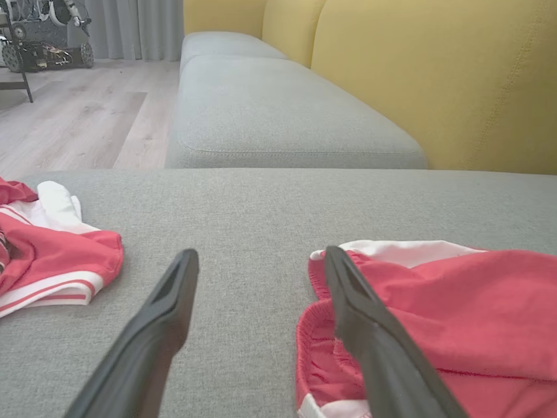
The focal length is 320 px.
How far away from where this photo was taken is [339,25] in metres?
1.282

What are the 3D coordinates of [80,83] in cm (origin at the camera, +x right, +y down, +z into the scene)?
(-146.4, -93.4, 231.2)

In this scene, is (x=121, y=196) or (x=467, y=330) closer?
(x=467, y=330)

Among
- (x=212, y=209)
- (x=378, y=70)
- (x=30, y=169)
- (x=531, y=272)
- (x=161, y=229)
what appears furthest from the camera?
(x=30, y=169)

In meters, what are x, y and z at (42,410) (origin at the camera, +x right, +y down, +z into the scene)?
(-0.134, 0.115, 0.162)

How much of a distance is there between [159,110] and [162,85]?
0.650 meters

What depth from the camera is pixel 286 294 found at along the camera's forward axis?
0.819 ft

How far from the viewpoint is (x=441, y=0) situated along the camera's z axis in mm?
777

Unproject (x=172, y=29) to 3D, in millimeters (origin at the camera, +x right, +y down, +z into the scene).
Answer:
(-1092, -1848, 3306)

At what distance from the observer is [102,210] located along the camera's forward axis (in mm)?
329

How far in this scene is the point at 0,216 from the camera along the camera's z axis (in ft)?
0.836

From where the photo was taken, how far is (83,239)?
239 mm

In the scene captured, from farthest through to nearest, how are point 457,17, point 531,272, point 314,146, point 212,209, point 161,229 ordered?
point 457,17
point 314,146
point 212,209
point 161,229
point 531,272

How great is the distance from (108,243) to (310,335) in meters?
0.176

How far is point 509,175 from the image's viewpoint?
1.773 feet

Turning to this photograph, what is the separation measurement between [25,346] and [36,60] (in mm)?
3241

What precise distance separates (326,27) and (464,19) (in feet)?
2.685

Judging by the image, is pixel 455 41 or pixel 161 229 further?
pixel 455 41

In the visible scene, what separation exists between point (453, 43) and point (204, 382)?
32.53 inches

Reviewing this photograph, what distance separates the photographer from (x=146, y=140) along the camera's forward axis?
1488 millimetres

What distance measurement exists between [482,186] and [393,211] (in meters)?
0.189

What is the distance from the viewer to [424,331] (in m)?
0.189

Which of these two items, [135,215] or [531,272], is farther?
[135,215]
